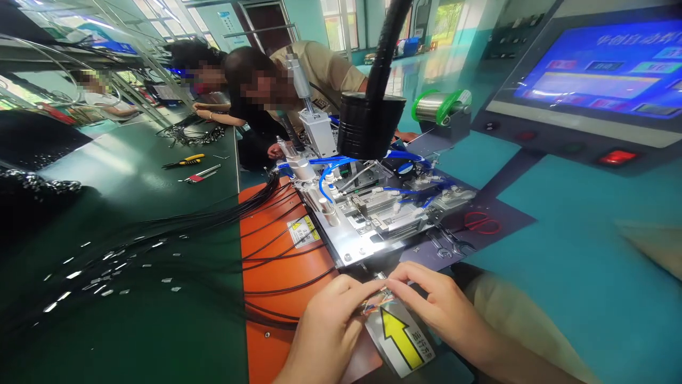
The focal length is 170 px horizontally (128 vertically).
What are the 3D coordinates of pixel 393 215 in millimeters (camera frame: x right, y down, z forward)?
(90, 53, 308)

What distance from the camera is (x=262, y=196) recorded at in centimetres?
44.1

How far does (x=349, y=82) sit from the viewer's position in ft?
2.027

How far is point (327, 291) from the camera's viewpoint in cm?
18.1

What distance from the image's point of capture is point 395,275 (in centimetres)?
19.6

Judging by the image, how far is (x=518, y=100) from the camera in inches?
10.21

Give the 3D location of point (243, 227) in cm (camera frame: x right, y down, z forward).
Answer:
(-22.5, 10.1, 38.1)

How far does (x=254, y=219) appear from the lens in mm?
395

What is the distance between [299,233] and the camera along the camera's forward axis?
342mm

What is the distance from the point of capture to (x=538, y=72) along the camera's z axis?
23.2cm

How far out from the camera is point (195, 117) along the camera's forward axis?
1351 millimetres

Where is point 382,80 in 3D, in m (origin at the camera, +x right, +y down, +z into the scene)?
(0.023, -0.088, 0.099)
